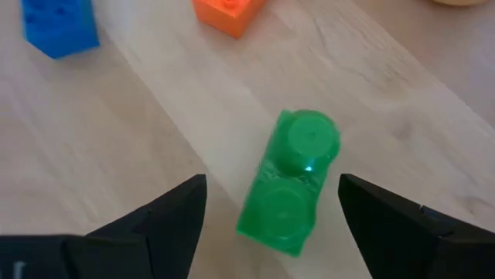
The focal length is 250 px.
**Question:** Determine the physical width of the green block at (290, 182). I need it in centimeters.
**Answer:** 3.0

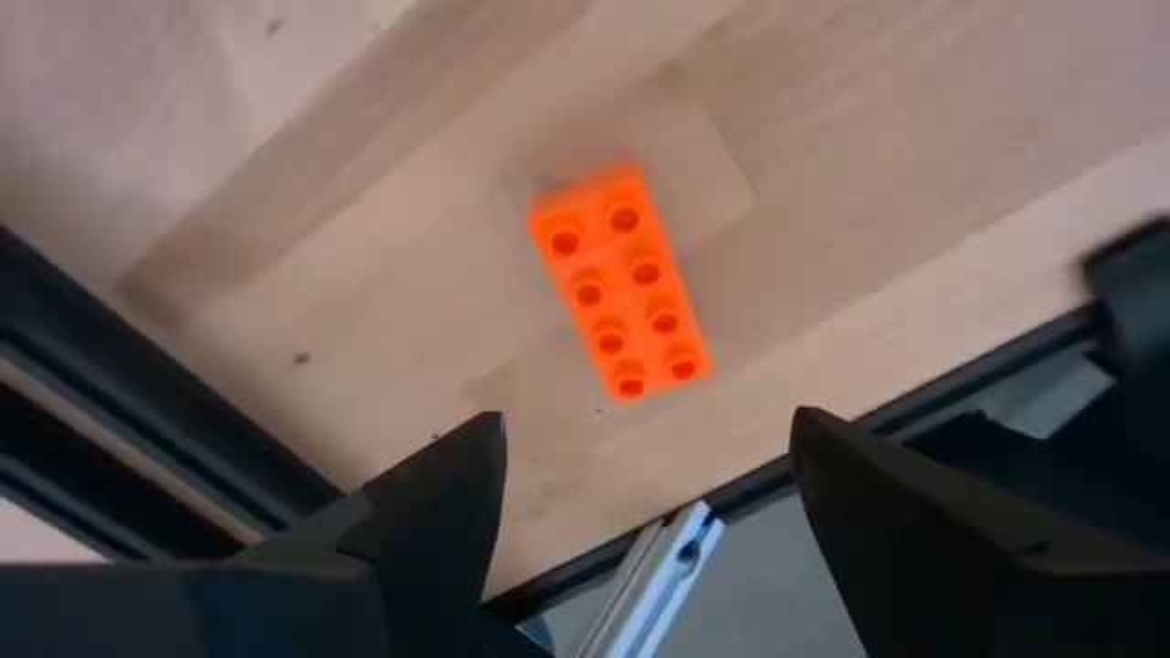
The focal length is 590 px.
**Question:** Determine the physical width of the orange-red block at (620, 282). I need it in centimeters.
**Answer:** 3.1

